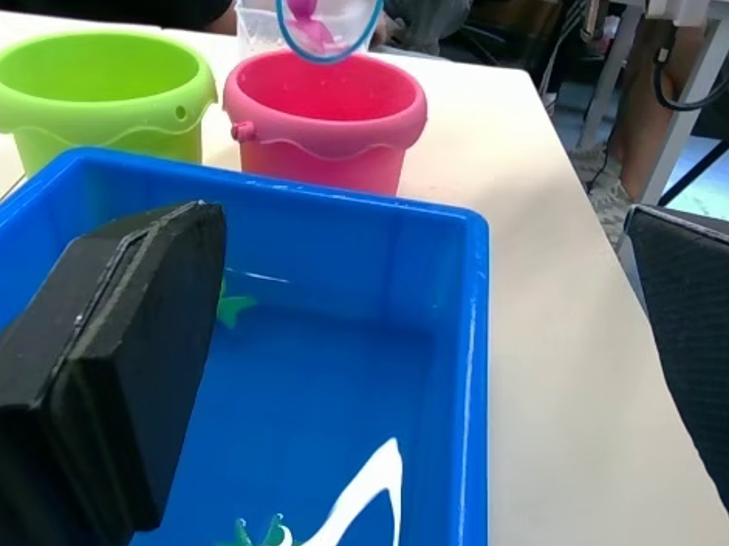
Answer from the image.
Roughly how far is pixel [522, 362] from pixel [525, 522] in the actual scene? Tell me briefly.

About 91 millimeters apart.

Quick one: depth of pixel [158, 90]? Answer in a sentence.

I'd estimate 364 millimeters.

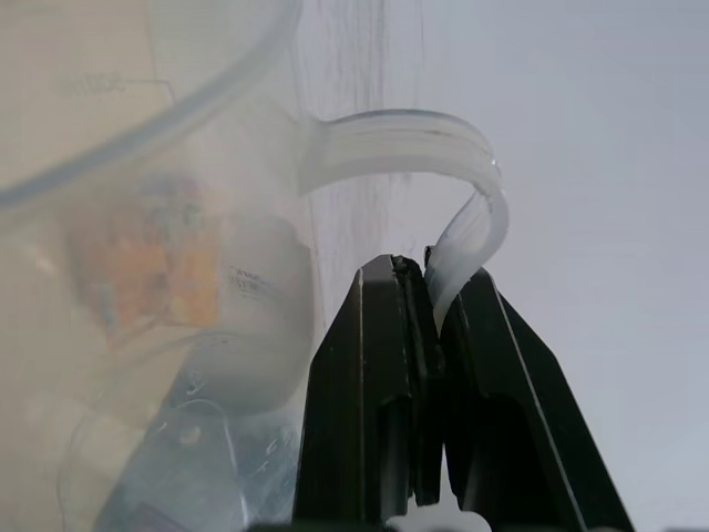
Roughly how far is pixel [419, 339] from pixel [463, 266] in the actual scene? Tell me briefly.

About 13 millimeters apart.

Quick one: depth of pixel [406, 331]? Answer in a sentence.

I'd estimate 65 millimeters.

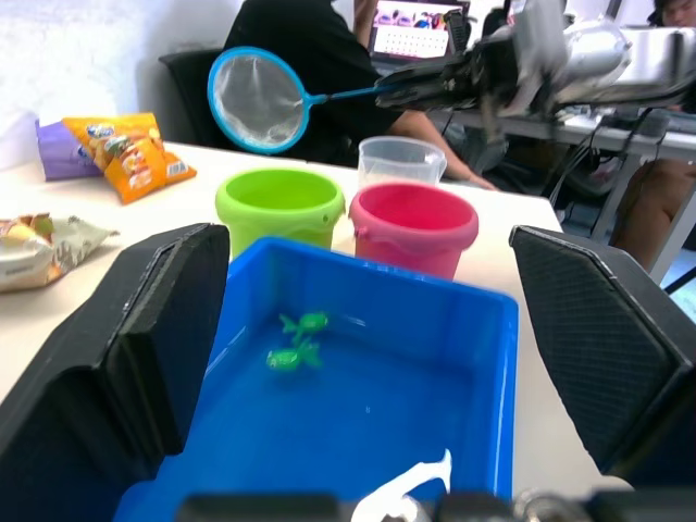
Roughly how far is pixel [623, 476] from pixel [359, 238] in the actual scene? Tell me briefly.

About 301 millimeters apart.

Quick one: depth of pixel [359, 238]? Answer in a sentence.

I'd estimate 361 millimeters.

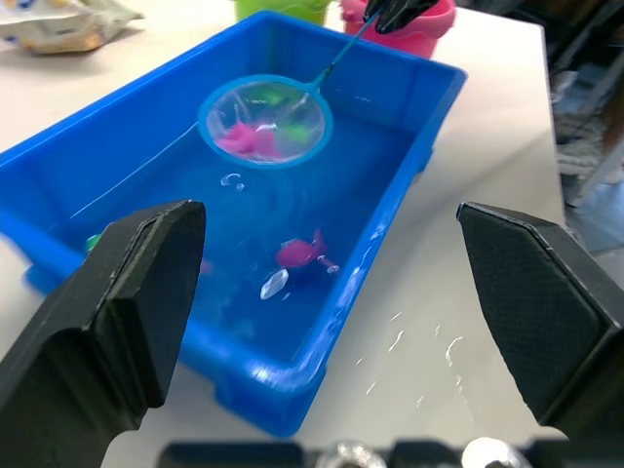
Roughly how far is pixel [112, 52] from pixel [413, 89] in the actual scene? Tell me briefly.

About 372 millimeters apart.

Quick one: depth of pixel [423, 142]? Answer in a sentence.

I'd estimate 254 millimeters.

